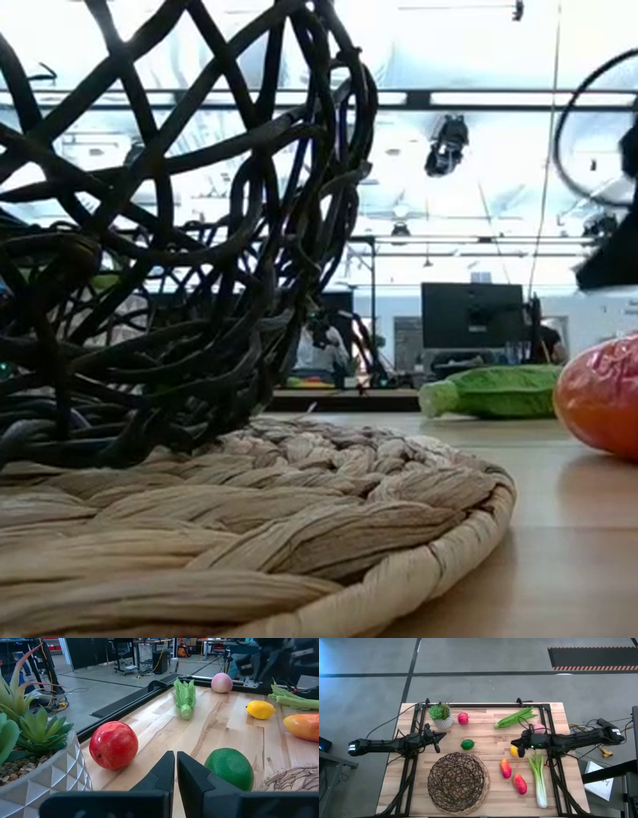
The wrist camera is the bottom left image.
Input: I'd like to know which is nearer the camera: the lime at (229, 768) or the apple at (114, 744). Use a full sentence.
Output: In this photo, of the lime at (229, 768) and the apple at (114, 744), the one closer to the camera is the lime.
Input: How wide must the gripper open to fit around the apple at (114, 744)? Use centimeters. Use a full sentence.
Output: Measured across, the apple at (114, 744) comes to 7.7cm.
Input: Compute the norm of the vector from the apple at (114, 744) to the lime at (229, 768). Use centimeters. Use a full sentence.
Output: The straight-line distance between the apple at (114, 744) and the lime at (229, 768) is 17.0cm.
